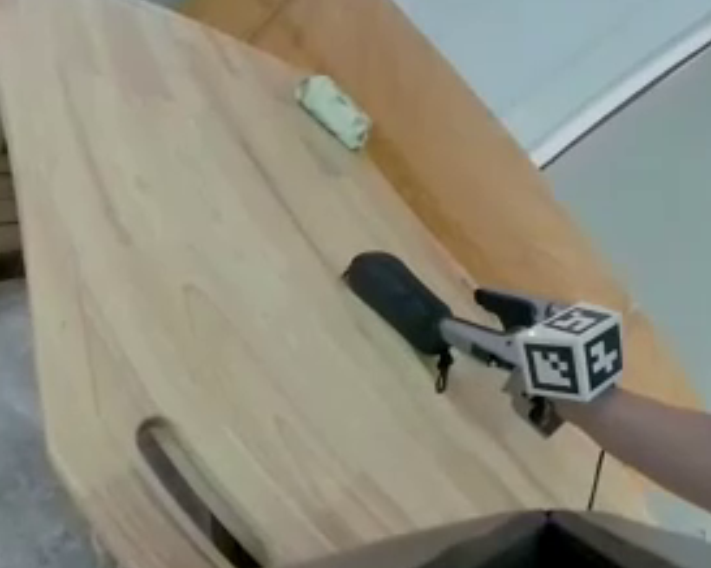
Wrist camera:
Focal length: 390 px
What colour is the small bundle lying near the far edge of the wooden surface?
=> It is pale green.
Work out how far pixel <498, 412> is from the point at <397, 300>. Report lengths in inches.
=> 9.3 inches
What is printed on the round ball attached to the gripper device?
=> It's a cube rather than a ball, and it has black-and-white square marker patterns on its faces.
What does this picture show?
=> A person's arm with a gripper device reaches over a light wooden surface, where a dark elongated pouch-like object and a small pale bundle are lying.
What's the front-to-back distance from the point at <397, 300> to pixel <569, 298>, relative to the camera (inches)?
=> 10.0 inches
